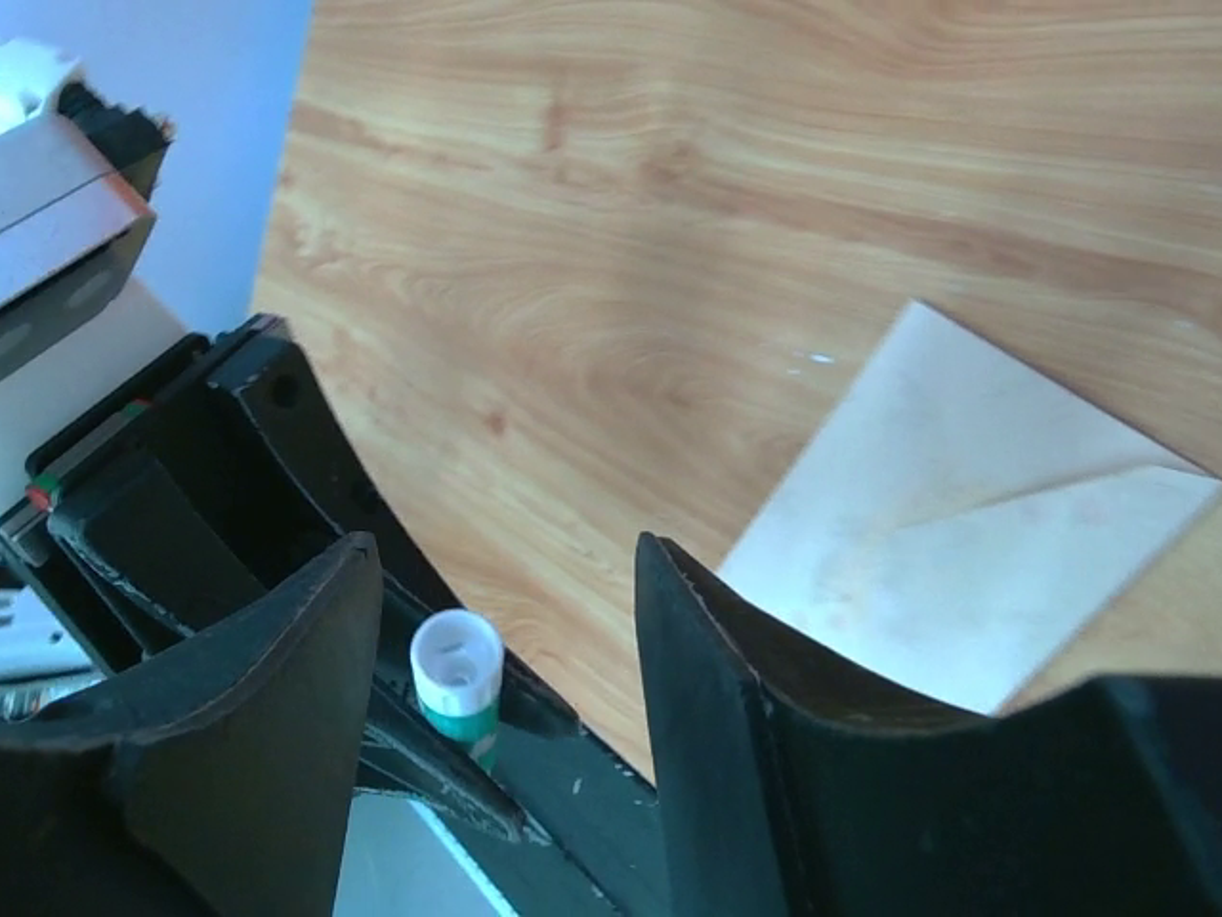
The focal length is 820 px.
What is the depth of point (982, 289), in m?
0.288
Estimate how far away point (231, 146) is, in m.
0.703
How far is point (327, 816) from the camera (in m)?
0.107
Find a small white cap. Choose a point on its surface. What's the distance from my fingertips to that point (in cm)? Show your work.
Where the fingertips would meet: pixel (472, 553), depth ≈ 14.9 cm
Small white cap: pixel (455, 640), depth ≈ 17.8 cm
Forward = object depth - fingertip depth = 17.8 - 14.9 = 2.9 cm
Right of the fingertips ≈ -0.5 cm
Down from the fingertips ≈ 2.2 cm
Distance = √(forward² + right² + down²) = √(2.9² + (-0.5)² + 2.2²) = 3.7 cm
